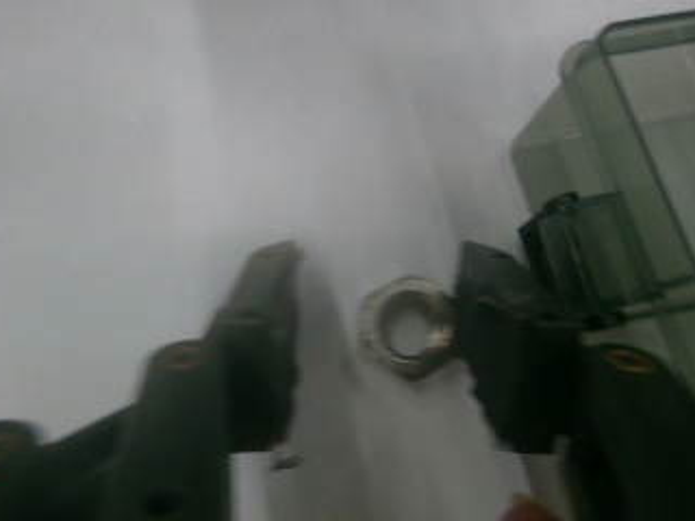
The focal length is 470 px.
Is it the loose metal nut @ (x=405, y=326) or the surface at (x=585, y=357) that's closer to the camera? The surface at (x=585, y=357) is closer to the camera.
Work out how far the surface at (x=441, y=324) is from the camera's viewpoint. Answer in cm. Somewhere near 10 cm.
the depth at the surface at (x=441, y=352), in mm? Depth: 97 mm.
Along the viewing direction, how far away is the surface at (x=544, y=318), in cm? It's 7 cm away.
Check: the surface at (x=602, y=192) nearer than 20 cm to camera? Yes.
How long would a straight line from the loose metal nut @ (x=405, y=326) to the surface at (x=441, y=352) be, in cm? I'd say 1 cm.
